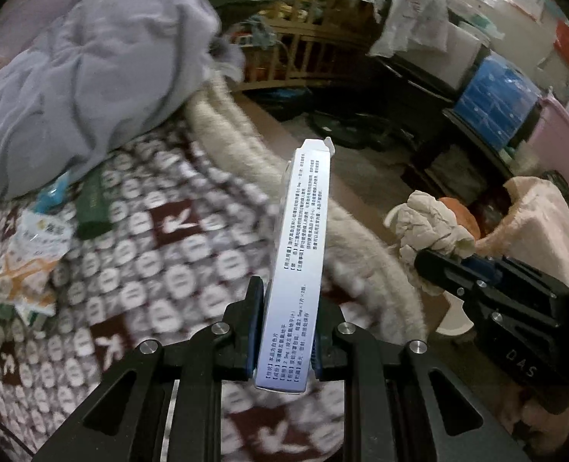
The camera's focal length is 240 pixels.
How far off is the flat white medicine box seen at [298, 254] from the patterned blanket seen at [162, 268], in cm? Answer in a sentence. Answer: A straight line from the patterned blanket seen at [162, 268] to the flat white medicine box seen at [298, 254] would be 15.5 centimetres long.
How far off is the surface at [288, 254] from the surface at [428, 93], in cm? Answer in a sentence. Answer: A straight line from the surface at [428, 93] to the surface at [288, 254] would be 114.2 centimetres long.
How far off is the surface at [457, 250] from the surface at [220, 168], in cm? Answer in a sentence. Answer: A straight line from the surface at [220, 168] to the surface at [457, 250] would be 22.8 centimetres long.
